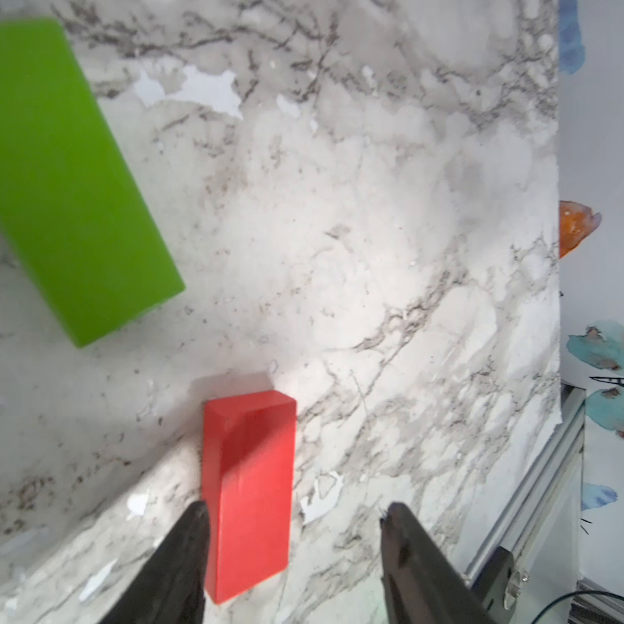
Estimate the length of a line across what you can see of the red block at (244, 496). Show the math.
Actual size ≈ 3.1 cm
Edge pixels: (203, 495), (290, 498)
Size in pixels = sqrt((290 - 203)^2 + (498 - 495)^2) = 87 px
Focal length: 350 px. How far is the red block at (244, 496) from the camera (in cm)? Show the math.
Depth = focal length * actual size / size in pixels = 350 * 3.1 / 87 = 12.5 cm
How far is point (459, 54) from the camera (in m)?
0.194
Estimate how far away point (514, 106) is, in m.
0.242
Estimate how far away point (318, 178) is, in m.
0.143
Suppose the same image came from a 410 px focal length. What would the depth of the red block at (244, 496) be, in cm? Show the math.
Depth = focal length * actual size / size in pixels = 410 * 3.1 / 87 = 14.6 cm
